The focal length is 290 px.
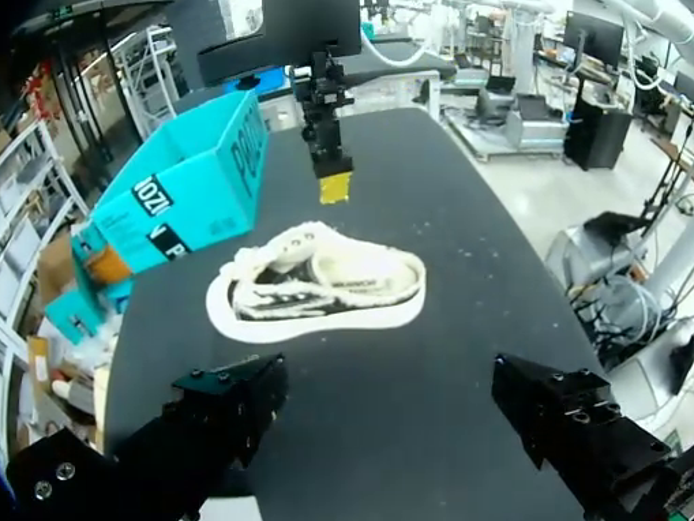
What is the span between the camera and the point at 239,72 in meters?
0.146

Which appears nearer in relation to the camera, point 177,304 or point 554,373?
point 554,373

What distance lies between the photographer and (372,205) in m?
0.449

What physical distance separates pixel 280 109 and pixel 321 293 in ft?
4.438

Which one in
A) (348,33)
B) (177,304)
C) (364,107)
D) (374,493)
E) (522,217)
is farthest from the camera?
(364,107)

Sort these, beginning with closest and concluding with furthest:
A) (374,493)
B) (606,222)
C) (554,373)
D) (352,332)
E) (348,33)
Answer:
1. (554,373)
2. (348,33)
3. (374,493)
4. (352,332)
5. (606,222)

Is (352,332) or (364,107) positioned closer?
(352,332)

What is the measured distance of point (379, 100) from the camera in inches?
109.36

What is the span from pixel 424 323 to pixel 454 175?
0.296 m

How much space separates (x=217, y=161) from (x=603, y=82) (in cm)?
239.7

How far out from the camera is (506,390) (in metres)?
0.085

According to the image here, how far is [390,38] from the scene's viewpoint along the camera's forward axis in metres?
2.024

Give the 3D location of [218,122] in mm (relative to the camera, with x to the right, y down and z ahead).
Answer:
(-357, -364, 658)

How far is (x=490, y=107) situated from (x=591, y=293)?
1.787 m

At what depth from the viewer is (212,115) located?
25.21 inches

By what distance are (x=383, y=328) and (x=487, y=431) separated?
0.158 m

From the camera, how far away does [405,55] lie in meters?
1.357

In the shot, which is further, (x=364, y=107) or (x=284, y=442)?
(x=364, y=107)

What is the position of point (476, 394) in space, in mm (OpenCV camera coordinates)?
(123, 134, 241)

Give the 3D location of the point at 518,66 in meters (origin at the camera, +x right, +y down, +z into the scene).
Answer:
(1.199, -1.451, 1.480)

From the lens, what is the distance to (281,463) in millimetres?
233

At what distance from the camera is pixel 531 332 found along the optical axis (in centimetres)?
26.7

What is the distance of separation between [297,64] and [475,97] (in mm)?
3254
